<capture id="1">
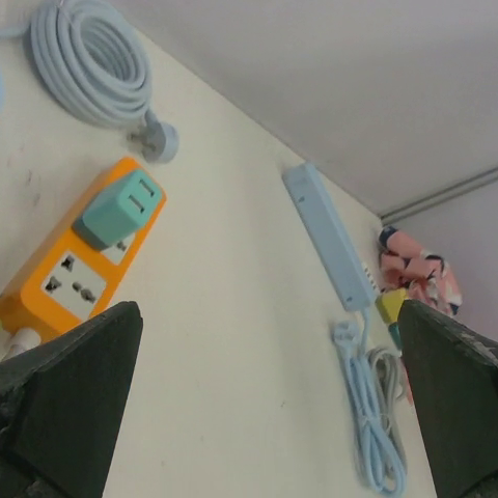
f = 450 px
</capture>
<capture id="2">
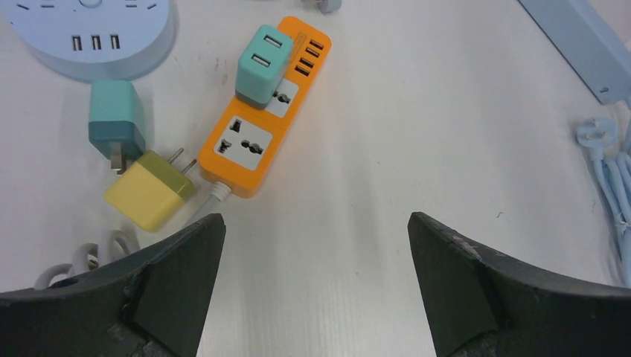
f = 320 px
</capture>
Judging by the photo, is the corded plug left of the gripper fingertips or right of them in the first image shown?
left
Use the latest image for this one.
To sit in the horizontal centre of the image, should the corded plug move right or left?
left
